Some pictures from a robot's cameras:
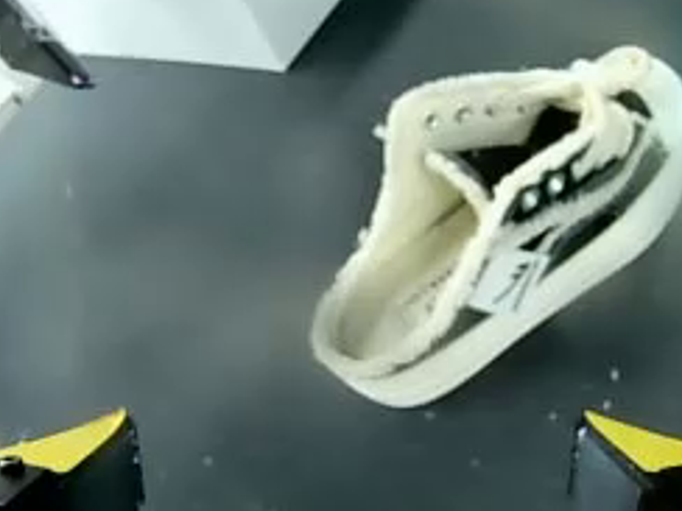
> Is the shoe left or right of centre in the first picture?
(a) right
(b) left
(a)
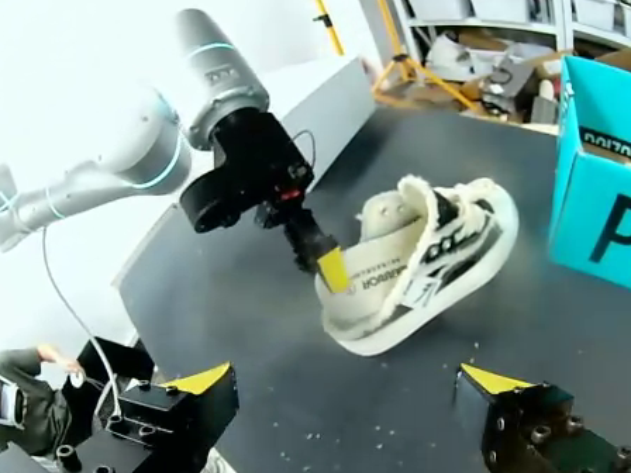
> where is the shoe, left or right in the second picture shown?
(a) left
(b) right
(b)
